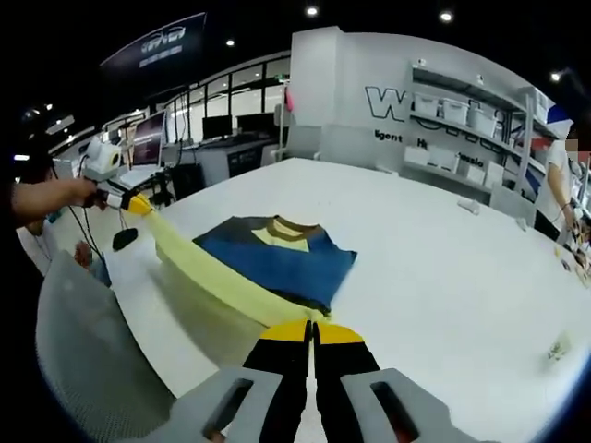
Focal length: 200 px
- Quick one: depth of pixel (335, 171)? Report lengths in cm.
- 97.4 cm
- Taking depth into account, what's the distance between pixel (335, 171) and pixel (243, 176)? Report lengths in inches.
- 18.3 in
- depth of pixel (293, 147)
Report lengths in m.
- 2.537 m
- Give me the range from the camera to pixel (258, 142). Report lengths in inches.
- 92.6 in
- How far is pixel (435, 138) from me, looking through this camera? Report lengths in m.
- 1.926 m
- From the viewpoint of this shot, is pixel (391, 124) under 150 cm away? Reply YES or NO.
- NO
